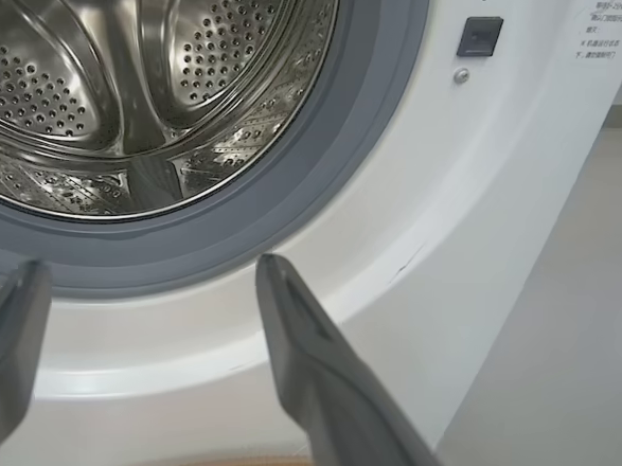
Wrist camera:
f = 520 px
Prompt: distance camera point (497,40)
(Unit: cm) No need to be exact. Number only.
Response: 31

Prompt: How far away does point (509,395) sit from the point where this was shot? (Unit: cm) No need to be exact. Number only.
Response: 77

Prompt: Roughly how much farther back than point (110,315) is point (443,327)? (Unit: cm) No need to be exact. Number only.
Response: 6

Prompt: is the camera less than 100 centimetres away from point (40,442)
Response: Yes.

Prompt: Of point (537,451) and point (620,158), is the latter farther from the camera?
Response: Yes.

